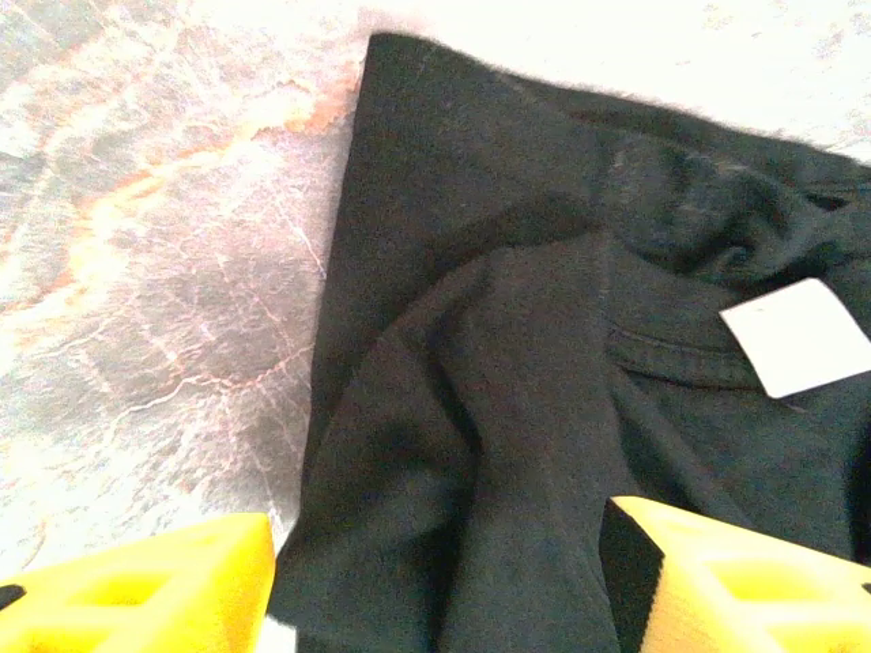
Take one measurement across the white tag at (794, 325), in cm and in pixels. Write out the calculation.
Physical size: about 2.8 cm
Endpoints: (780, 288), (818, 387)
Apparent size = sqrt((818 - 780)^2 + (387 - 288)^2) = 106 px
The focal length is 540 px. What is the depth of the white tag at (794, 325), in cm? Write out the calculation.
Depth = focal length * physical size / apparent size = 540 * 2.8 / 106 = 14.3 cm
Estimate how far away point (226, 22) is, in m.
0.125
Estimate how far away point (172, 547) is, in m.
0.076
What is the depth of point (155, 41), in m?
0.121
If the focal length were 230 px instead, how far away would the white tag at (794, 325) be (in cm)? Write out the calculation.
Depth = focal length * physical size / apparent size = 230 * 2.8 / 106 = 6.1 cm
